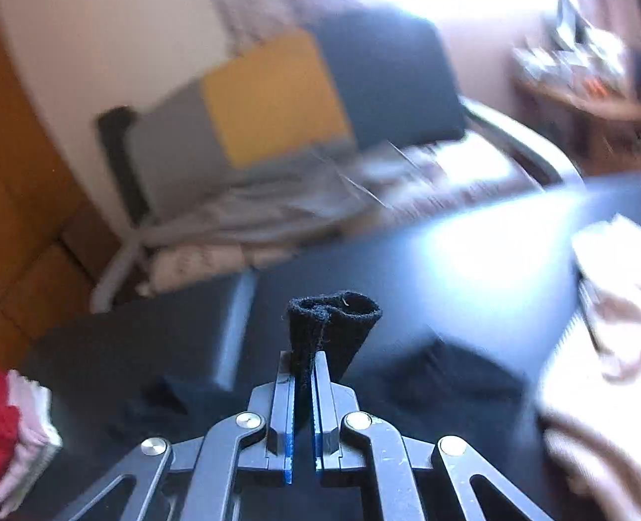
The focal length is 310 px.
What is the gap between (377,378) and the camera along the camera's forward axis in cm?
26.1

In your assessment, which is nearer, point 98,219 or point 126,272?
point 126,272

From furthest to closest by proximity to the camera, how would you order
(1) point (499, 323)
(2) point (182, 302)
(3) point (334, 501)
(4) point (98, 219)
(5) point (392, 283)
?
(4) point (98, 219) → (2) point (182, 302) → (5) point (392, 283) → (1) point (499, 323) → (3) point (334, 501)

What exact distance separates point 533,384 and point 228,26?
4.044ft

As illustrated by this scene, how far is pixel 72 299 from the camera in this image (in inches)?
40.43

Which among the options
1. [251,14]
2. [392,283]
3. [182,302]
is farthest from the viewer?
[251,14]

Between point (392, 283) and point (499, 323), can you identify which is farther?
point (392, 283)

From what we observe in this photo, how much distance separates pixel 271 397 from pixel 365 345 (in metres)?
0.228

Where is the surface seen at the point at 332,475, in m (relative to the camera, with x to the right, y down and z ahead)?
(0.004, 0.054, 0.064)

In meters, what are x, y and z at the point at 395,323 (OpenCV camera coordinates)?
(0.079, 0.066, 0.313)

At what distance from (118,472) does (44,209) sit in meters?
1.545

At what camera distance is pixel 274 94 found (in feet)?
2.712

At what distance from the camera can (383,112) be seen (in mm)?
825

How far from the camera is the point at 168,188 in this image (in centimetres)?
99.4

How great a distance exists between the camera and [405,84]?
0.790 meters

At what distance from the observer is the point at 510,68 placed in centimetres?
95.1

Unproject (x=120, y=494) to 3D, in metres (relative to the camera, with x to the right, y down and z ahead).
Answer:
(-0.047, 0.056, 0.045)

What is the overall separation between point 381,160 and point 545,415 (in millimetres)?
666

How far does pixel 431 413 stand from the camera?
0.220m

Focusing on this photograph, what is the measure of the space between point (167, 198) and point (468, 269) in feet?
3.380

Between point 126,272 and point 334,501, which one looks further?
point 126,272

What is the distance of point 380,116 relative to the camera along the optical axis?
829 millimetres

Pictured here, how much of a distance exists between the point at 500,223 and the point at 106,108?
1495 millimetres
